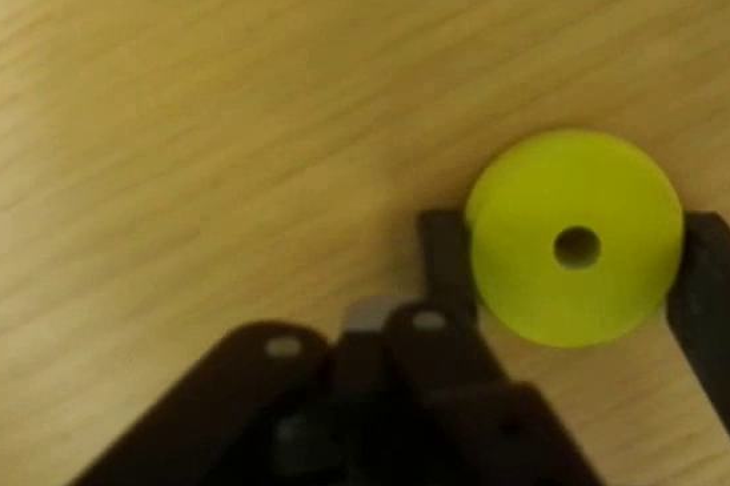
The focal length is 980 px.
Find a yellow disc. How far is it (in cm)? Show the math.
Position in the image: (572, 213)
Edge pixels: (564, 131), (589, 344)
Size in pixels = sqrt((589 - 564)^2 + (344 - 131)^2) = 214 px
Physical size: about 3.6 cm
Depth = focal length * physical size / size in pixels = 980 * 3.6 / 214 = 16.5 cm
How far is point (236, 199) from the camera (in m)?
0.169
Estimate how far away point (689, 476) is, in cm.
18.8
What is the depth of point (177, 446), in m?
0.100
